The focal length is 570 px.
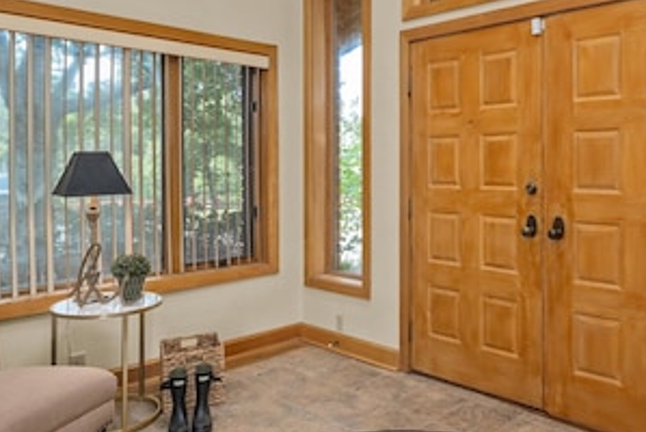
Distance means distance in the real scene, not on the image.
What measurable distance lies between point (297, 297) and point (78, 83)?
6.58ft

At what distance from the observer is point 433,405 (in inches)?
123

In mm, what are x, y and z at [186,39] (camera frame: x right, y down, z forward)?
(-805, -1108, 3674)

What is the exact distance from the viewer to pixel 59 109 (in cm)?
333

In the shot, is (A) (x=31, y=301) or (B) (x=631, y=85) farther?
(A) (x=31, y=301)

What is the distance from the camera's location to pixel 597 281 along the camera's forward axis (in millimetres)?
2578

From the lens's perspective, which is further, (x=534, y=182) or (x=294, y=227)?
(x=294, y=227)

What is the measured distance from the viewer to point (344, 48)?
13.3 feet

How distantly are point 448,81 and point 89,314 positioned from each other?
85.6 inches

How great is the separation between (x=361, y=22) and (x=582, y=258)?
2.16 meters

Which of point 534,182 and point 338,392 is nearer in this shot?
point 534,182

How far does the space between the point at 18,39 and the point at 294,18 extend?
174cm

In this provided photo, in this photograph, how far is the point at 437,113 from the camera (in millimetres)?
3287

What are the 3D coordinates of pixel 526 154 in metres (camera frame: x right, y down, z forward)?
(1.07, -0.32, 2.84)

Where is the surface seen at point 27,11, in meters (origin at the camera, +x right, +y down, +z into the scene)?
(-1.45, -1.05, 3.14)

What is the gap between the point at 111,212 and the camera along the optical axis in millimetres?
3589

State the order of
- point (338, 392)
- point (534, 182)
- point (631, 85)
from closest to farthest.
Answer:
point (631, 85)
point (534, 182)
point (338, 392)

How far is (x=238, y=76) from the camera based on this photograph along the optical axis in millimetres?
4024

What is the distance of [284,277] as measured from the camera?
429 cm

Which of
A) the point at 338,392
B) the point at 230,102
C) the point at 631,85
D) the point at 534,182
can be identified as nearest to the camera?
the point at 631,85

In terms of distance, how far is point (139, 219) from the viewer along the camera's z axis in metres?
3.68

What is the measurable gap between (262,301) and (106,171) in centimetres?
156

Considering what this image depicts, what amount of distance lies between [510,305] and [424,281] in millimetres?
614
